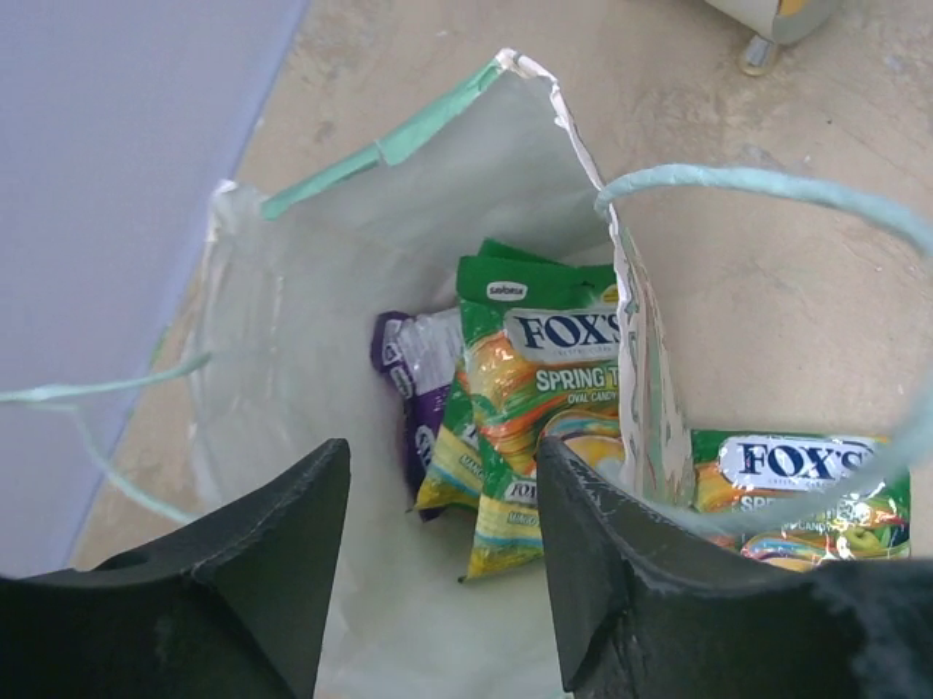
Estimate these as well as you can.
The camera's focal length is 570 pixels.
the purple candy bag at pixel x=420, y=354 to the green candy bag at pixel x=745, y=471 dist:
22.0 cm
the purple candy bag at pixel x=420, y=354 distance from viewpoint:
35.2 cm
